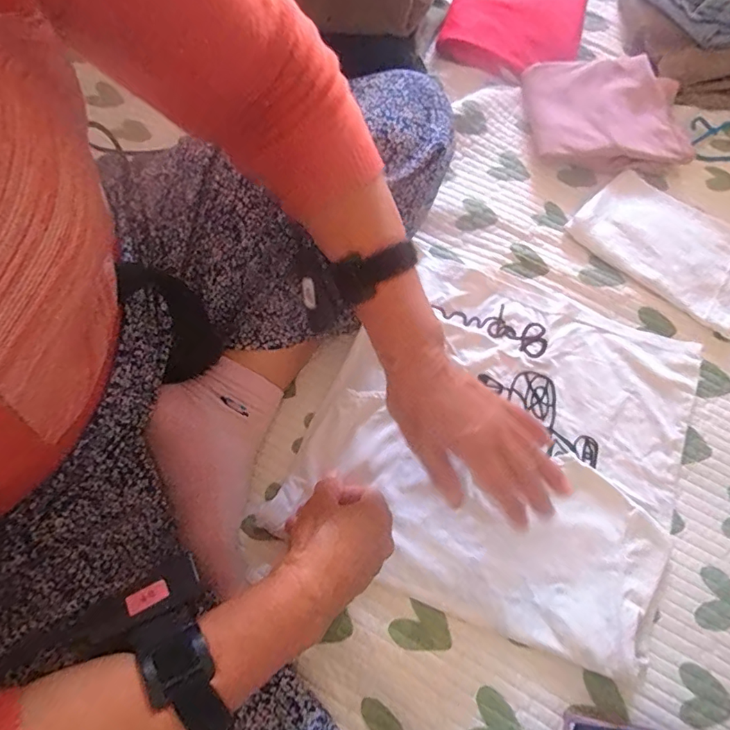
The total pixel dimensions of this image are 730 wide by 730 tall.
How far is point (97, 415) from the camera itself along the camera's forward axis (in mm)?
345

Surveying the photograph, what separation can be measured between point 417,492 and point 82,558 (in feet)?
0.882

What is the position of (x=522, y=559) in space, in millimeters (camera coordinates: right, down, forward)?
(138, 171, 427)

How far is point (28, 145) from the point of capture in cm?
20.6

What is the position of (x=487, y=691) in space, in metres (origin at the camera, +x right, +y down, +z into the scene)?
(0.098, 0.262, 0.389)

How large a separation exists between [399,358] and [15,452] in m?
0.250

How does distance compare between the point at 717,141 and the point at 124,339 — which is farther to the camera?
the point at 717,141

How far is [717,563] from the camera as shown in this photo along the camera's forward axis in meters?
0.438

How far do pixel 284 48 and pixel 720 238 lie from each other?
0.538 meters

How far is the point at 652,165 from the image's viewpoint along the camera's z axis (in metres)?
0.602

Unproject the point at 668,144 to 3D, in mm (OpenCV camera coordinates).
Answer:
(375, -272, 601)

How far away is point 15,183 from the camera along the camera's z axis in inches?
7.95

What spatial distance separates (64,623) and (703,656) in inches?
19.39

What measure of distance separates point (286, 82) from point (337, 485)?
1.004 ft

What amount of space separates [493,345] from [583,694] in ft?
1.021

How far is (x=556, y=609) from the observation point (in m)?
0.410

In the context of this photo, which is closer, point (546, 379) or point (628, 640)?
point (628, 640)

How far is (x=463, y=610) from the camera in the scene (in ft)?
1.344

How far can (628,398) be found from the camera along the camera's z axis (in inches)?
19.43

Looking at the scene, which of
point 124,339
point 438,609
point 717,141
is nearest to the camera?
point 124,339

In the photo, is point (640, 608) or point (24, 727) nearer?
point (24, 727)

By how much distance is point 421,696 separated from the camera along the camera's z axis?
38.5 cm

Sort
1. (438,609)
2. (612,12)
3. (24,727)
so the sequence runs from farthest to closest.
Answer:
(612,12), (438,609), (24,727)
